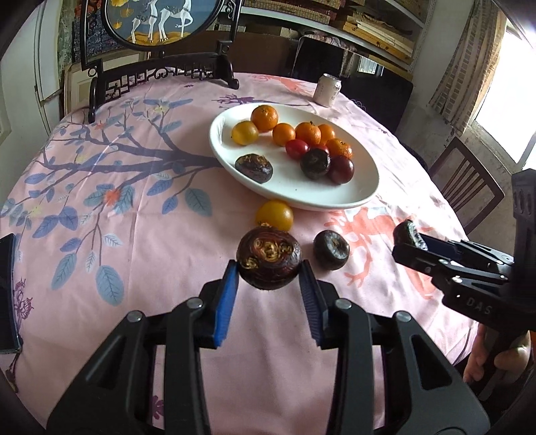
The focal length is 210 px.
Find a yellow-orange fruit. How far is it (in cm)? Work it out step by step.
Location: (275, 214)
Edges: (257, 210), (293, 218)
Apparent size = sqrt((293 - 257)**2 + (218 - 210)**2) = 37 px
Real size ~ 3.5 cm
Distance from the camera = focal length * real size / apparent size = 210 * 3.5 / 37 = 19.9 cm
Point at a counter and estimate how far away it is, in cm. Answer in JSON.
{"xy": [134, 234], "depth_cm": 17.3}
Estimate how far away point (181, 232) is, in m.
0.19
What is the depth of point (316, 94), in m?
0.50
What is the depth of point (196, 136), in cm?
28.9
